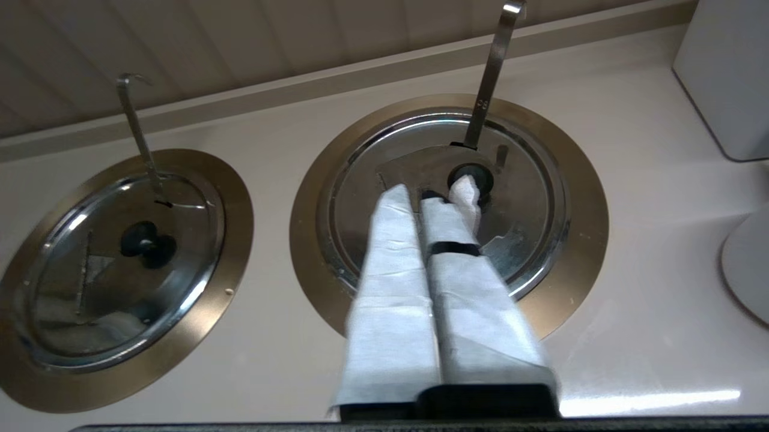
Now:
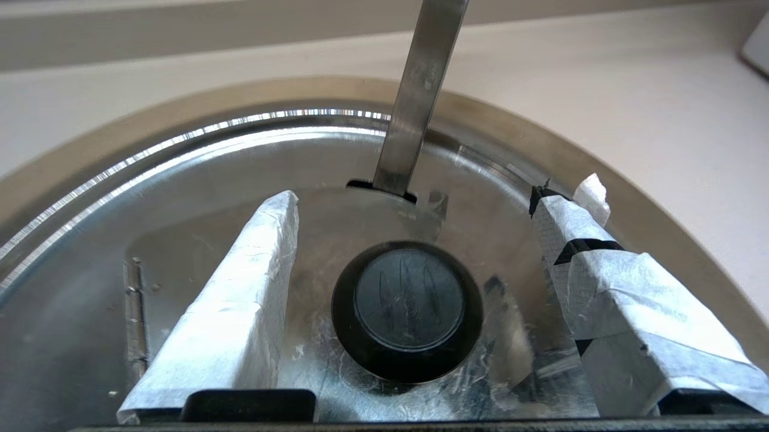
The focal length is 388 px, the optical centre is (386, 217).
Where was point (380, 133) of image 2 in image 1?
[466, 121]
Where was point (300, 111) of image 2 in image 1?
[432, 113]
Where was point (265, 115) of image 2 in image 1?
[417, 116]
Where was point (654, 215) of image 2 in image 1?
[577, 155]
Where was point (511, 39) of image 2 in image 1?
[539, 64]
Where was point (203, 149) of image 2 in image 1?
[394, 131]
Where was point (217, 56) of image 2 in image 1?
[391, 85]
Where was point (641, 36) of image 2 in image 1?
[619, 56]
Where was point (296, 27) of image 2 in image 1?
[428, 68]
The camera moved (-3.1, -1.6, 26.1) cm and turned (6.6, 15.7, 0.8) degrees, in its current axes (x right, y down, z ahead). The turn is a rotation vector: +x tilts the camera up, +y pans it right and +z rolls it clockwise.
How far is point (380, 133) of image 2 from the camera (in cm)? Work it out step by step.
Same point in image 1: (466, 121)
Lens distortion: small
Without the rotation = (466, 121) rotated by (-6.6, -15.7, -0.8) degrees = (357, 168)
Disparity in y = 168 - 133 = 35 px
Pixels from centre = 168 - 217 = -49 px
Depth = (focal length * move down - pixels from centre * move ahead) / disparity = (388 * (-1.6) - (-49) * 26.1) / 35 = (-620.8 - (-1278.9)) / 35 = 658.1 / 35 = 18.8 cm
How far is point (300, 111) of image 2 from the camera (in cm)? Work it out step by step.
Same point in image 1: (432, 113)
Lens distortion: small
Without the rotation = (432, 113) rotated by (-6.6, -15.7, -0.8) degrees = (324, 160)
Disparity in y = 160 - 111 = 49 px
Pixels from centre = 160 - 217 = -57 px
Depth = (focal length * move down - pixels from centre * move ahead) / disparity = (388 * (-1.6) - (-57) * 26.1) / 49 = (-620.8 - (-1487.7)) / 49 = 866.9 / 49 = 17.7 cm
